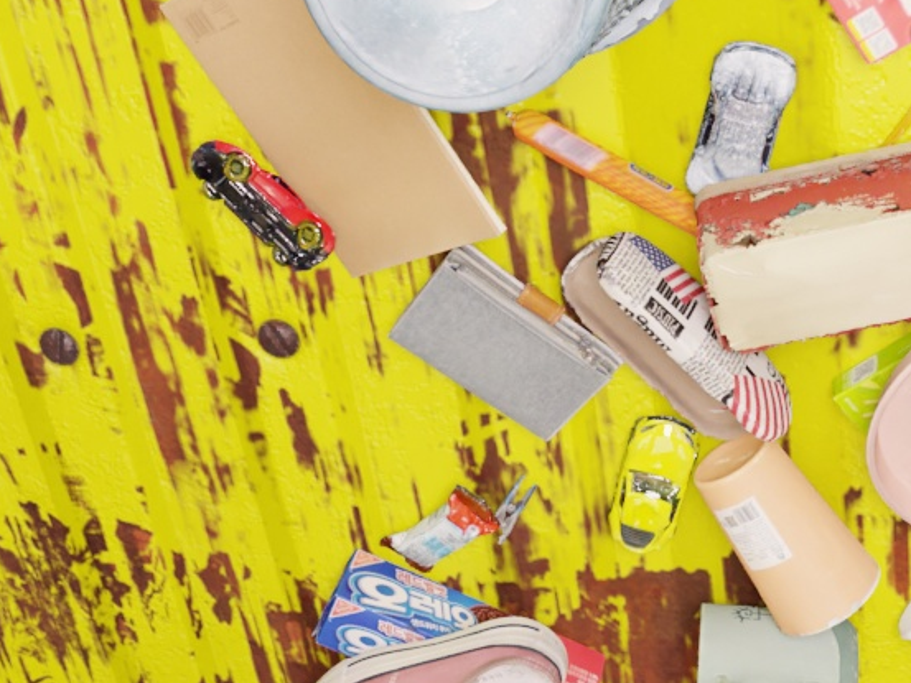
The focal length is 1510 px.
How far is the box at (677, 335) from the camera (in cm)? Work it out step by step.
Endpoints: (581, 247), (784, 435)
True size ≈ 17.0 cm
Apparent size = √((784 − 581)² + (435 − 247)²) = 277 px
Distance from the camera = focal length × true size / apparent size = 1510 × 17.0 / 277 = 92.7 cm
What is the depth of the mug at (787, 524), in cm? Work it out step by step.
Endpoints: (733, 439), (841, 623)
True size ≈ 14.0 cm
Apparent size = √((841 − 733)² + (623 − 439)²) = 213 px
Distance from the camera = focal length × true size / apparent size = 1510 × 14.0 / 213 = 99.2 cm
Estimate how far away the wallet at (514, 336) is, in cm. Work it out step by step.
Endpoints: (423, 286), (591, 398)
True size ≈ 13.0 cm
Apparent size = √((591 − 423)² + (398 − 286)²) = 202 px
Distance from the camera = focal length × true size / apparent size = 1510 × 13.0 / 202 = 97.2 cm
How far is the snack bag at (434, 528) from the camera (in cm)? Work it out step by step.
Endpoints: (405, 560), (483, 502)
True size ≈ 6.8 cm
Apparent size = √((483 − 405)² + (560 − 502)²) = 97 px
Distance from the camera = focal length × true size / apparent size = 1510 × 6.8 / 97 = 105.9 cm
